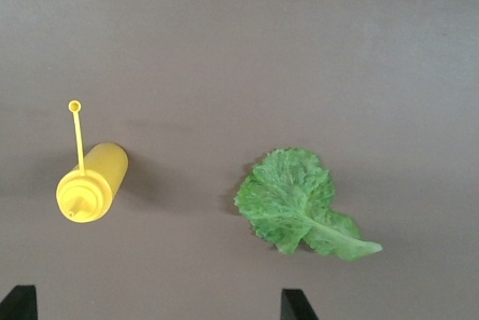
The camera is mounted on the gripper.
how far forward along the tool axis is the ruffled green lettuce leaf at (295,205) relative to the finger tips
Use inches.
12 inches.

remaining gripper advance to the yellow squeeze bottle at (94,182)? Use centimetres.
19 centimetres.

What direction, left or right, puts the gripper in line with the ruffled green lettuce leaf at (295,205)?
Right.

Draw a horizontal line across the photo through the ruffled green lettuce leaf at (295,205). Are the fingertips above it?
No.

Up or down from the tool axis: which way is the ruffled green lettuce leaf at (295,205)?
Down.

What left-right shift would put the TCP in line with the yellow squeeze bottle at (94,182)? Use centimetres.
Left by 7 centimetres.

